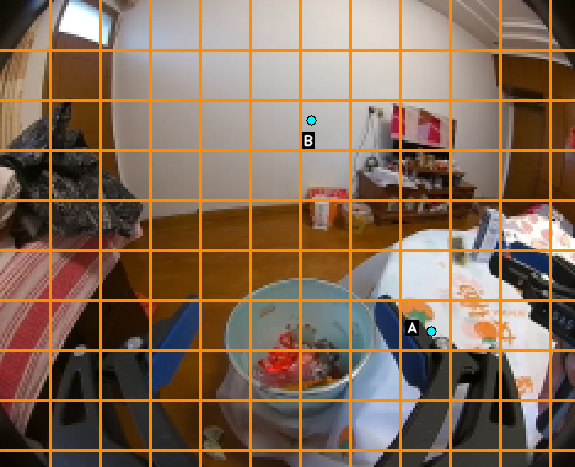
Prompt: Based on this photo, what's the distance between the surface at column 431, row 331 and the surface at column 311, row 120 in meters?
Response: 1.95

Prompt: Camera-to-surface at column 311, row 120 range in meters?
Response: 1.81

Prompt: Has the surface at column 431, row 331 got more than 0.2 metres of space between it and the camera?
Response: Yes.

